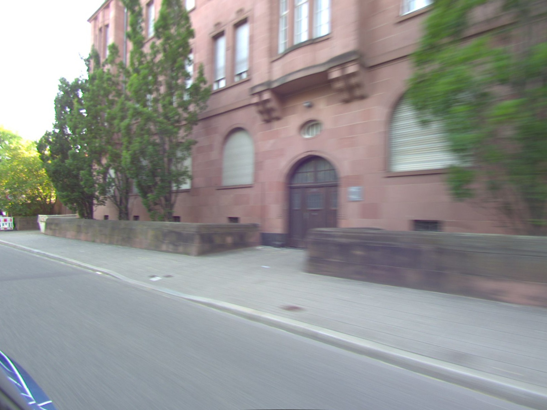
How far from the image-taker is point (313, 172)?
39.2 feet

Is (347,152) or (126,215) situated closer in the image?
(347,152)

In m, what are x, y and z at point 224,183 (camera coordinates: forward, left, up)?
(15.29, 2.18, 0.94)

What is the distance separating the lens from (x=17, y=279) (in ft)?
26.8

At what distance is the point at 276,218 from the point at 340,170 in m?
3.17

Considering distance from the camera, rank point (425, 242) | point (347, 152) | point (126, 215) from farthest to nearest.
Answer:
1. point (126, 215)
2. point (347, 152)
3. point (425, 242)

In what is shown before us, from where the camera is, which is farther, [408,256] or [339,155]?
[339,155]

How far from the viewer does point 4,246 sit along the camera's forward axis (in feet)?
60.1

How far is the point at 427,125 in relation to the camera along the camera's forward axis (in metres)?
7.48

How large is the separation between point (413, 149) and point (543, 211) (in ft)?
13.0

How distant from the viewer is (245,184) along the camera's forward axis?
1385 cm

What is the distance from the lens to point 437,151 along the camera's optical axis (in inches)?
354

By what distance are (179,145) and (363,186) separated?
833 centimetres

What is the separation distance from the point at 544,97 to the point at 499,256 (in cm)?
235

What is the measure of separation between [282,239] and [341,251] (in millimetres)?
5385

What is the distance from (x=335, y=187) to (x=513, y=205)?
5704 millimetres

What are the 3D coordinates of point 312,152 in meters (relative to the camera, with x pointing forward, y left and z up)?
(11.64, -1.33, 1.76)

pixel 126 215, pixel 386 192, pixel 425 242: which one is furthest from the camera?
pixel 126 215

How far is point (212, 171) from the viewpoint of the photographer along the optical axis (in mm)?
15533

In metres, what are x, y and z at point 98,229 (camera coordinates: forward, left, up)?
(16.68, 8.33, -1.13)

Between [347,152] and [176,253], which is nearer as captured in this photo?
[347,152]

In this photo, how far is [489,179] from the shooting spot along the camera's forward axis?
664 cm

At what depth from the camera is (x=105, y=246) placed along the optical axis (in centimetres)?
1510
